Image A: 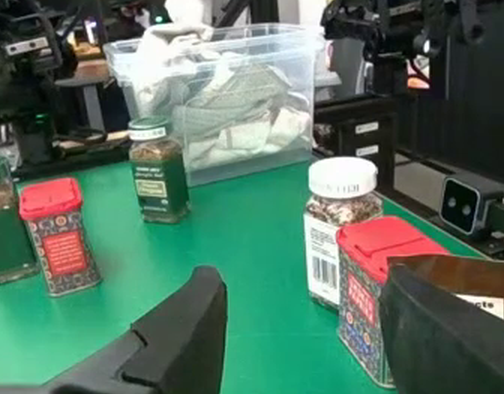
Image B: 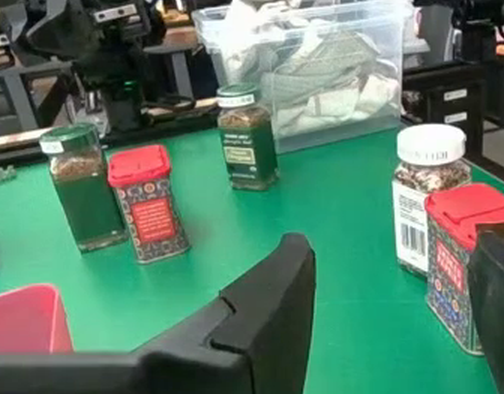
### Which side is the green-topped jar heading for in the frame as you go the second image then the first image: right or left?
Left

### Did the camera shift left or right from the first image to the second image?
Left

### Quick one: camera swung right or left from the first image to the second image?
Left

